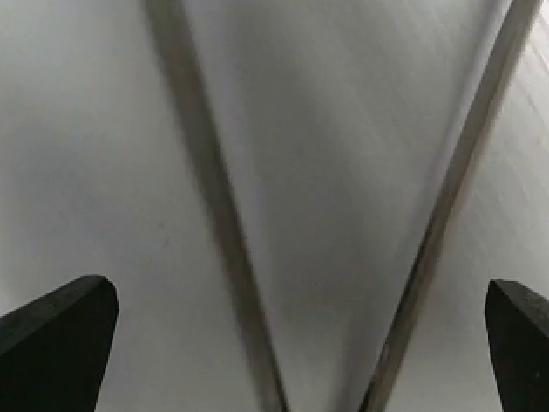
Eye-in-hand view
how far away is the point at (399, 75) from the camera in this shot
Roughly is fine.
around 17 centimeters

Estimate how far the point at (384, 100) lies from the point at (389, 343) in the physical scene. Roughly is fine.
around 7 centimeters

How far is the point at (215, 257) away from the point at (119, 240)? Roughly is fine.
around 3 centimeters

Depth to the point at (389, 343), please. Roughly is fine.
around 19 centimeters

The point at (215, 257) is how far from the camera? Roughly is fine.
around 19 centimeters

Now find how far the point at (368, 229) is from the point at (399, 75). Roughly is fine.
around 4 centimeters

